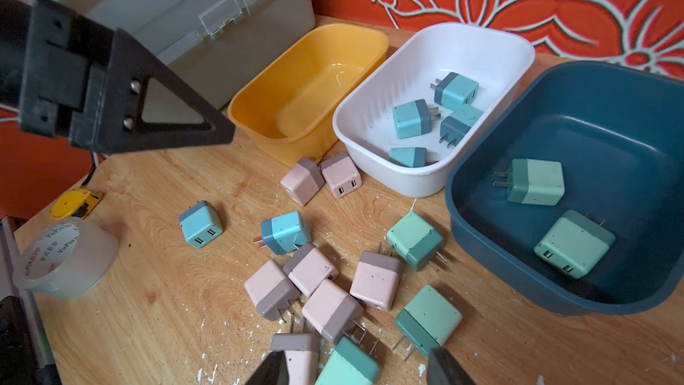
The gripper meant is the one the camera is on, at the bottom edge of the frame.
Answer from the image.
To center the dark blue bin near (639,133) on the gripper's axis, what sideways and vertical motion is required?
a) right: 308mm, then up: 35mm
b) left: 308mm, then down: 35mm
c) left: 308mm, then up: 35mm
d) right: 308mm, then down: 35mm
a
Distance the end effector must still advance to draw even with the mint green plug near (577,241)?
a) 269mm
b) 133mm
b
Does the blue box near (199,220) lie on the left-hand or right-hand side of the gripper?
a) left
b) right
a
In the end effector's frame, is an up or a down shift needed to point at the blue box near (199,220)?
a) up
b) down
b
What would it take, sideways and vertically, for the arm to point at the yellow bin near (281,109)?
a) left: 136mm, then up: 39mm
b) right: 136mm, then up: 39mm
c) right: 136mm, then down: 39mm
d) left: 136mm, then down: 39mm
a
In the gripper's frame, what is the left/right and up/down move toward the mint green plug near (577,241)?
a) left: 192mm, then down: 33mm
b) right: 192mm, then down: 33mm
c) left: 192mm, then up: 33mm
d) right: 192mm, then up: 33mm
b
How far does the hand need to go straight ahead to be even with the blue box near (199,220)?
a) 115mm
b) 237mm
b
